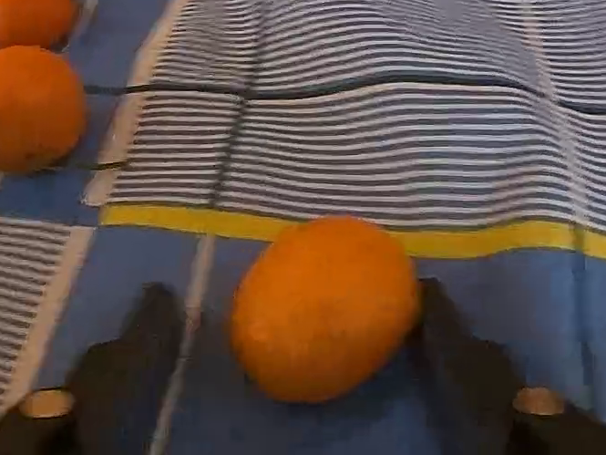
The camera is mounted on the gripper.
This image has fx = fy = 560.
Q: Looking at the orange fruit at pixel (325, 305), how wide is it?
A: 39 mm.
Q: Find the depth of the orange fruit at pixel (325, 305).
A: 98 mm.
